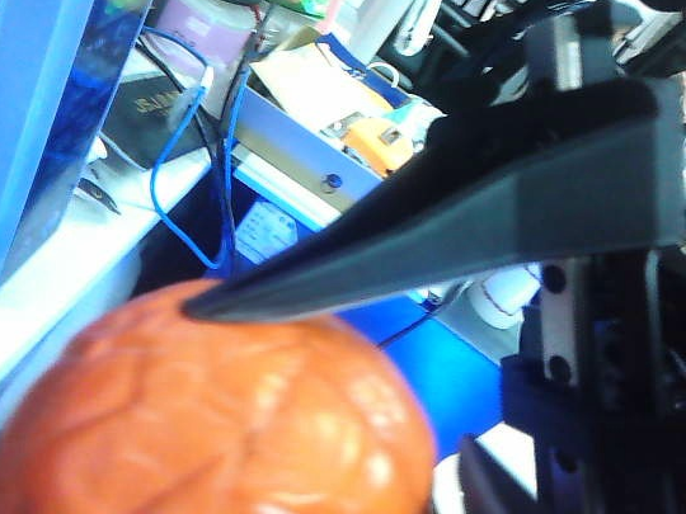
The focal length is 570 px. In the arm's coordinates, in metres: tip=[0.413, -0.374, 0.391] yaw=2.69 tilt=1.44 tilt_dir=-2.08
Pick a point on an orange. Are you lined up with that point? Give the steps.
Orange: pixel (210, 406)
Going straight down, the gripper lands at: (234, 441)
Gap right in the picture ≈ -0.011 m
Gap up in the picture ≈ -0.007 m (as if seen from straight overhead; perspective puts the point's pixel above the landing spot)
Picture right, in the arm's axes = (cos(yaw), sin(yaw)) = (cos(2.69), sin(2.69)) = (-0.900, 0.436)
Picture up, in the arm's axes = (-sin(yaw), cos(yaw)) = (-0.436, -0.900)
Move = gap right * picture right + gap up * picture up = -0.011 * (-0.900, 0.436) + (-0.007) * (-0.436, -0.900) = (0.013, 0.002) m
New position = tip + move = (0.413, -0.374) + (0.013, 0.002) = (0.426, -0.372) m
Distance to move = sqrt(0.013^2 + 0.002^2) = 0.013 m
Lined up (within 0.02 m)? 0.013 < 0.02, so yes
